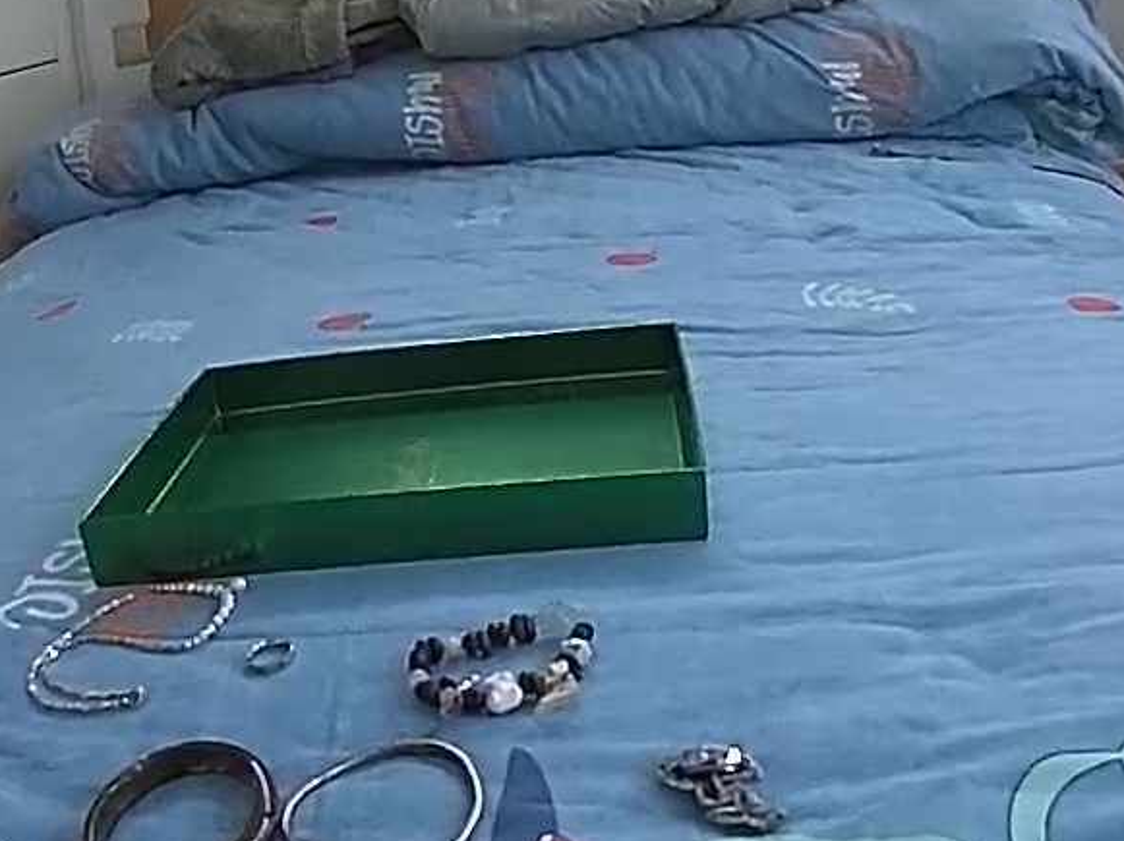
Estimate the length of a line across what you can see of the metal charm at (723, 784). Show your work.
Actual size ≈ 4.1 cm
Edges: (683, 750), (776, 829)
Size in the image = √((776 - 683)² + (829 - 750)²) = 122 px
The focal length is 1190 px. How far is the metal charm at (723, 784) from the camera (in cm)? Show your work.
Depth = focal length · actual size / size in the image = 1190 · 4.1 / 122 = 40.0 cm
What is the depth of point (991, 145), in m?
1.454
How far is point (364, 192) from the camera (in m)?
1.356
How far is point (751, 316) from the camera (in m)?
0.841
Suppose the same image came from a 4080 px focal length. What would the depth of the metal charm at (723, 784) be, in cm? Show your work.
Depth = focal length · actual size / size in the image = 4080 · 4.1 / 122 = 137.1 cm
